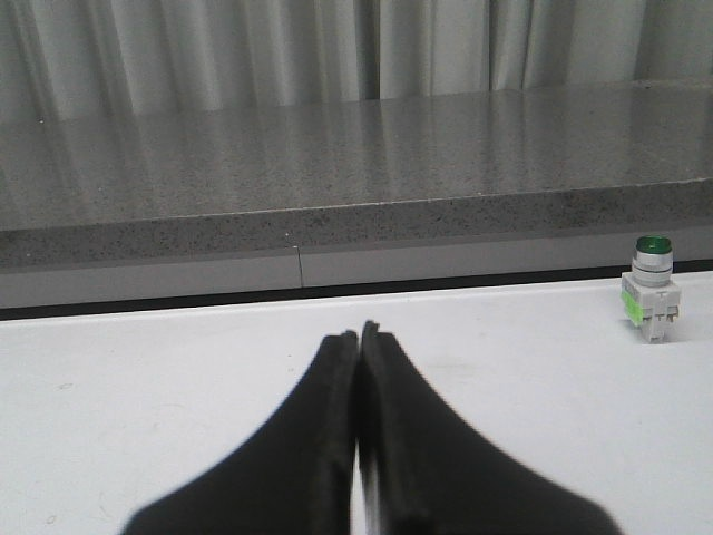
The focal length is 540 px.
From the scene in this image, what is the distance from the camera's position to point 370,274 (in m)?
0.54

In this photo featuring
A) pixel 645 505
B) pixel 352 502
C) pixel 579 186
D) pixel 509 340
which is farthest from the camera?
pixel 579 186

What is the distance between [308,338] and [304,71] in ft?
2.46

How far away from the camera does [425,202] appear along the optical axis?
502mm

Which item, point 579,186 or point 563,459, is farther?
point 579,186

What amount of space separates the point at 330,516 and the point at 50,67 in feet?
3.98

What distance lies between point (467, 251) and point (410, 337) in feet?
0.37

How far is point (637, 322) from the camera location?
43.7 centimetres

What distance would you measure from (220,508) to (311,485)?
0.035 ft

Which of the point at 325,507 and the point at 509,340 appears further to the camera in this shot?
the point at 509,340

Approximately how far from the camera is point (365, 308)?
523 millimetres

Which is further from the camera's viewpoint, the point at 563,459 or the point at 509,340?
the point at 509,340

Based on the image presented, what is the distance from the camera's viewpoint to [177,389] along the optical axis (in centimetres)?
42.6

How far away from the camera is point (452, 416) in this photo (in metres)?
0.08

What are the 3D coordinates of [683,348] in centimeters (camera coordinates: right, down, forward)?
(25.3, 8.2, 42.8)

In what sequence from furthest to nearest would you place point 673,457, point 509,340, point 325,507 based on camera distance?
1. point 509,340
2. point 673,457
3. point 325,507

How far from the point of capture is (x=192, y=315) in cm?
53.1

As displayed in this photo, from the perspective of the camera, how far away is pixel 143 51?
3.510 ft

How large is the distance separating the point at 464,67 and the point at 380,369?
104.8 centimetres

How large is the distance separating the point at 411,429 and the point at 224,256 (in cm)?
47.0

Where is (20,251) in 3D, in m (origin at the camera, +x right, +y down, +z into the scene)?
(-0.316, 0.008, 0.517)

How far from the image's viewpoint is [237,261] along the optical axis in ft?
1.74

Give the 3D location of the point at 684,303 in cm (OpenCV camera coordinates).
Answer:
(28.9, 5.4, 48.7)
